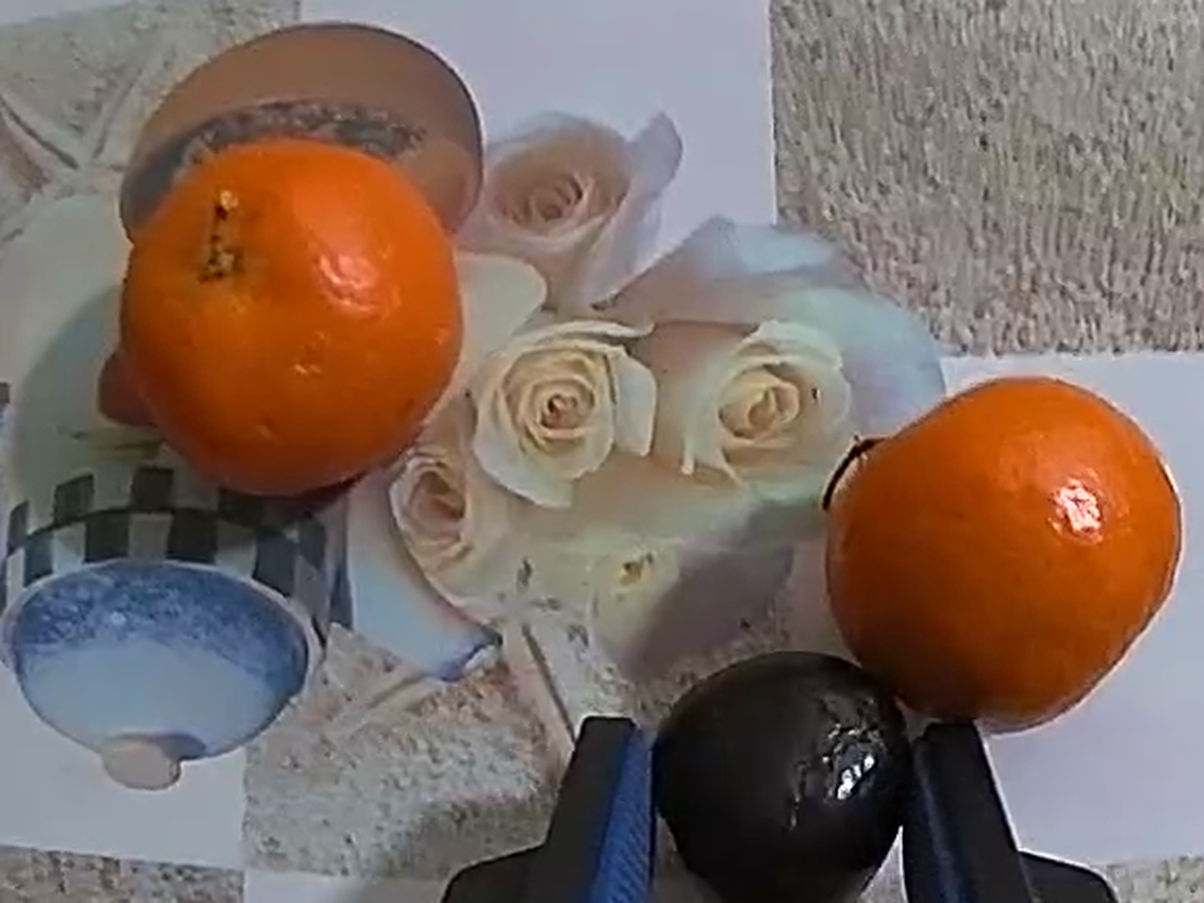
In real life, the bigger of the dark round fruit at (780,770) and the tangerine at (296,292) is the tangerine.
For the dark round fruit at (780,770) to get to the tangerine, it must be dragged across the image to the left.
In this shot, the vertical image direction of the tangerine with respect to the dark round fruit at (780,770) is up.
